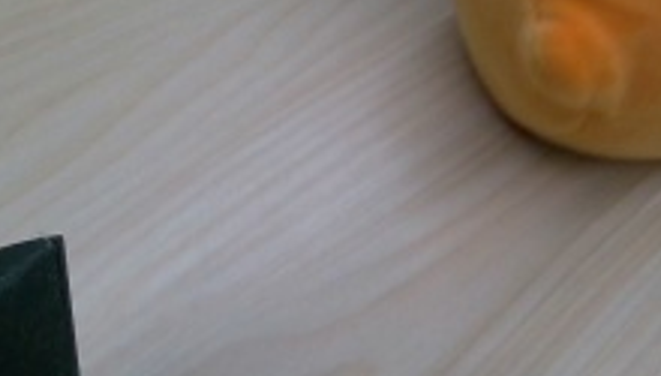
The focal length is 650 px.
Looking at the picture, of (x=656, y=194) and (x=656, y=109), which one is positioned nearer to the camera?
(x=656, y=109)

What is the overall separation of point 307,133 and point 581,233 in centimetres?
9.4

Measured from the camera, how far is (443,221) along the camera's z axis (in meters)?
0.204

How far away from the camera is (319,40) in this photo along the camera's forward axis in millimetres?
246

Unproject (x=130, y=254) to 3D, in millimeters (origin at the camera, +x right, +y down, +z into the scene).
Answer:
(-58, 19, 188)

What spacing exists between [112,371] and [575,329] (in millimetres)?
129

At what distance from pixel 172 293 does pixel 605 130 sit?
0.133 metres

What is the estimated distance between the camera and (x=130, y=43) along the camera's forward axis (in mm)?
237

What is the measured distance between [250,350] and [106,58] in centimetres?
12.1

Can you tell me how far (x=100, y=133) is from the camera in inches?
8.36

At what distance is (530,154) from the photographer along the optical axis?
223mm

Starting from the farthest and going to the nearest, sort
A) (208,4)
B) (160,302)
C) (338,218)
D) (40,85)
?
(208,4)
(40,85)
(338,218)
(160,302)

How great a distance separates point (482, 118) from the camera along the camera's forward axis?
9.07 inches

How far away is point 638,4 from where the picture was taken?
16.9cm

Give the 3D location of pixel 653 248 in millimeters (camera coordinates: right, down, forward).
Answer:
(102, 19, 205)

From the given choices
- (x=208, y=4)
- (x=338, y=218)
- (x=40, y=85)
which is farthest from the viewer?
(x=208, y=4)

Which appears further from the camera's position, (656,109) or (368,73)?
(368,73)

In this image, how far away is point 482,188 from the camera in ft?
0.697

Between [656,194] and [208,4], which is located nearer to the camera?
[656,194]

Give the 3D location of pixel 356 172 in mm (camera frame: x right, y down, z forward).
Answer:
(8, -5, 212)

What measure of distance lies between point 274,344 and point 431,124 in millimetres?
96

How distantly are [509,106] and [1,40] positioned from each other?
0.178m

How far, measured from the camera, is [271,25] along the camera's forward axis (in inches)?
9.77
